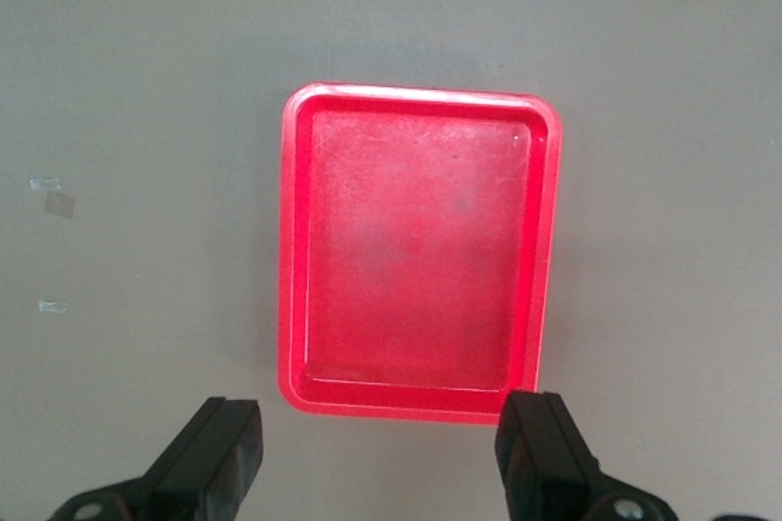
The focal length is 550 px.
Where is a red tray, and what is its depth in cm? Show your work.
Position in the image: (420, 192)
Edges: (404, 417), (424, 91)
Apparent size = √((424 − 404)² + (417 − 91)²) = 327 px
Real size ≈ 33.0 cm
Distance from the camera = focal length × real size / apparent size = 550 × 33.0 / 327 = 55.5 cm
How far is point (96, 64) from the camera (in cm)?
54.2
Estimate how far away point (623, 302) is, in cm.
57.2
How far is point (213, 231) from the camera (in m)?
0.567
